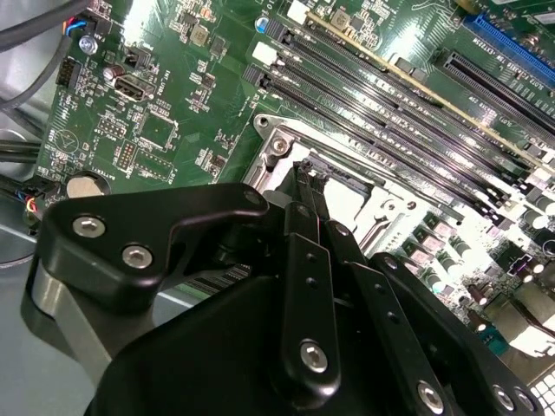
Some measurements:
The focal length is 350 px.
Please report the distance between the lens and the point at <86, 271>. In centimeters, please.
It's roughly 6.7 cm from the lens.
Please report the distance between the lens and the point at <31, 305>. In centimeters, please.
It's roughly 7.8 cm from the lens.
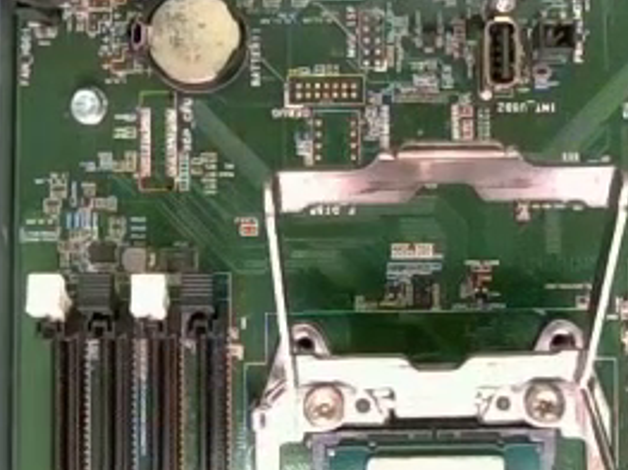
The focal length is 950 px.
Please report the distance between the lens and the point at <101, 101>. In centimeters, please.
It's roughly 20.8 cm from the lens.
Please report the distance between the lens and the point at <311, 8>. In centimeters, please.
It's roughly 20.6 cm from the lens.
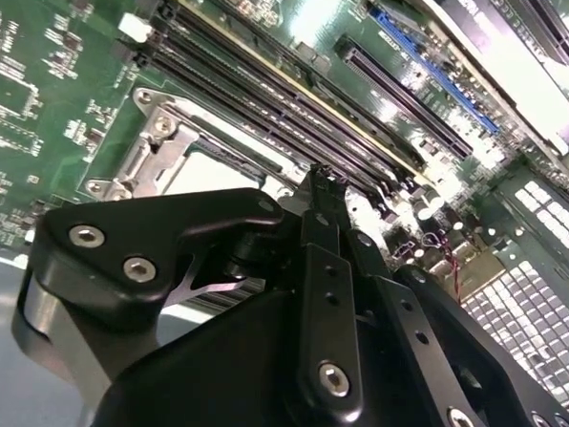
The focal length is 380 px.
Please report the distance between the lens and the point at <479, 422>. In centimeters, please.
It's roughly 6.7 cm from the lens.
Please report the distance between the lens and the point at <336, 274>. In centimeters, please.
It's roughly 9.3 cm from the lens.
